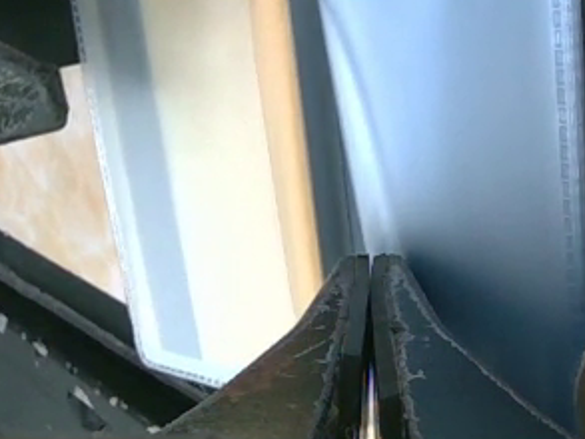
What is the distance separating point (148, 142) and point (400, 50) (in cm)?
6.7

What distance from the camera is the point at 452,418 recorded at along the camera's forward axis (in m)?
0.080

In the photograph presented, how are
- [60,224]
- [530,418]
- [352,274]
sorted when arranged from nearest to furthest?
[530,418], [352,274], [60,224]

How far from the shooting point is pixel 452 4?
0.363 feet

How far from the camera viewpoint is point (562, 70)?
0.328 feet

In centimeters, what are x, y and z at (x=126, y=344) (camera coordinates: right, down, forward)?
(-4.9, 3.8, 27.6)

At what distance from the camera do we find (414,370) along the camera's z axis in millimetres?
93

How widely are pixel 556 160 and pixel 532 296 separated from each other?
0.063 ft

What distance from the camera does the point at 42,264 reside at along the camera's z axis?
0.988 ft

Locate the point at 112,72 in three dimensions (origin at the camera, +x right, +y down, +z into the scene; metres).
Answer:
(-0.034, -0.029, 0.172)

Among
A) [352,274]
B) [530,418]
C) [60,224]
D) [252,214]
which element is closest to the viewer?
[530,418]

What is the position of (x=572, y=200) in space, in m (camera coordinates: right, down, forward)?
(0.035, -0.002, 0.104)

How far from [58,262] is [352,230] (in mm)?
153

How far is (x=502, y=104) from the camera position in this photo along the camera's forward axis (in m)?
0.109

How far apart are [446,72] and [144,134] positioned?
75 millimetres

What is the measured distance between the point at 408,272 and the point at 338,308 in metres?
0.018

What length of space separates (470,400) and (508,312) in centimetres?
3.5

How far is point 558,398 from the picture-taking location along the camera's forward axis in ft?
0.367

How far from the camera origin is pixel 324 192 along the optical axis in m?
0.148

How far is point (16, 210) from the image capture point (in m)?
0.294

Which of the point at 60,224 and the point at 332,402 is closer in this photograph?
the point at 332,402

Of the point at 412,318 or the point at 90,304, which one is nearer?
the point at 412,318
